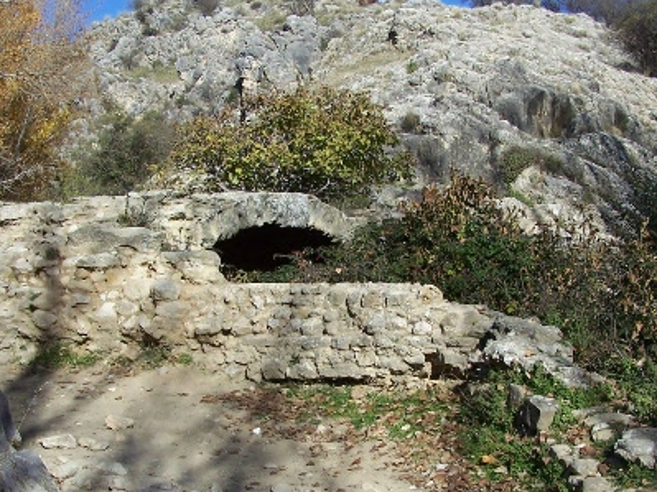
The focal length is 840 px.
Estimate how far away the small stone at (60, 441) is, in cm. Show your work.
Opposite edges: (38, 441), (77, 441)
True span ≈ 32.7 cm
Span in the image = 77 - 38 = 39 px
Depth = focal length · true span / span in the image = 840 · 32.7 / 39 = 704.3 cm
